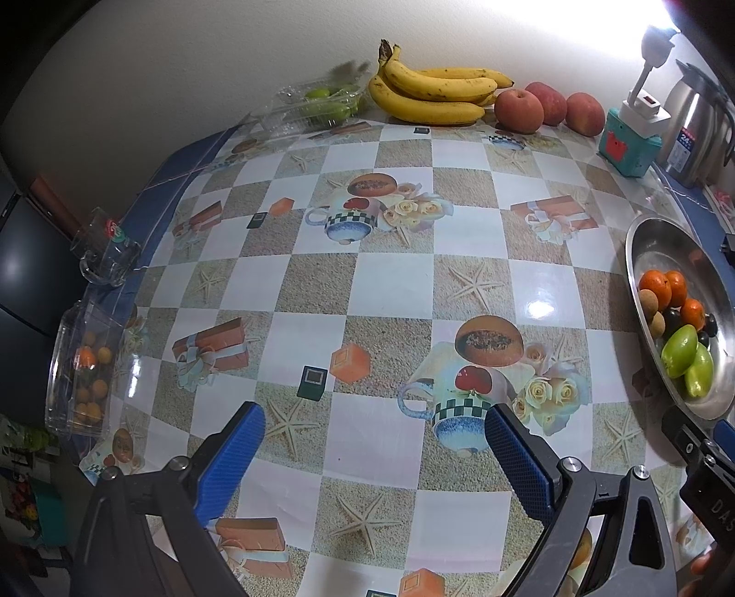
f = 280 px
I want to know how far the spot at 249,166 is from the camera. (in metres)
0.338 metres

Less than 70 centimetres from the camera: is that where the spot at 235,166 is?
yes

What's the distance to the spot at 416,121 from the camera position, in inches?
12.3 inches

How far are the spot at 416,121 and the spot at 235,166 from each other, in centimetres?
27.5 centimetres

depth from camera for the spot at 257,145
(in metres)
0.369 metres

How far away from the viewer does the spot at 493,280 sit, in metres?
0.212 metres

